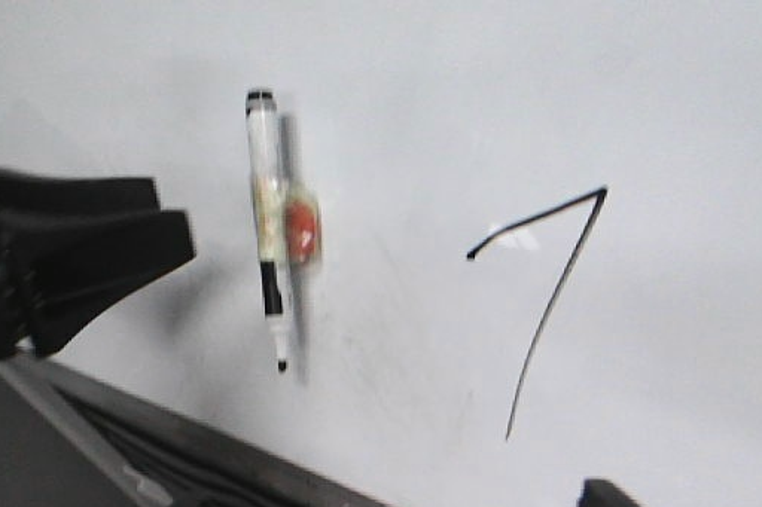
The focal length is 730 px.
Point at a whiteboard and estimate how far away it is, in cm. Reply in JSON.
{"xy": [695, 379], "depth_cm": 26.3}
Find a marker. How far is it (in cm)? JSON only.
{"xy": [259, 107], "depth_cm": 35.6}
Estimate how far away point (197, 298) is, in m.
0.456
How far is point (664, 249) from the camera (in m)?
0.264
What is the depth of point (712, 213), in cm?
25.2
